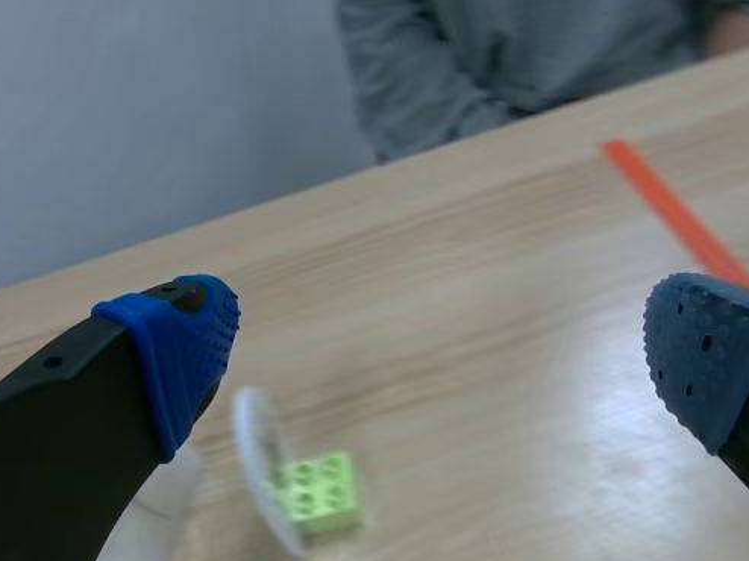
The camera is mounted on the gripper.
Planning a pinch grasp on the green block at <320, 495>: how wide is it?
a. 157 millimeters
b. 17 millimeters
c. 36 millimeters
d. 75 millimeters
c

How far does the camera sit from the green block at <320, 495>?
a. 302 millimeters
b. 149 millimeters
a

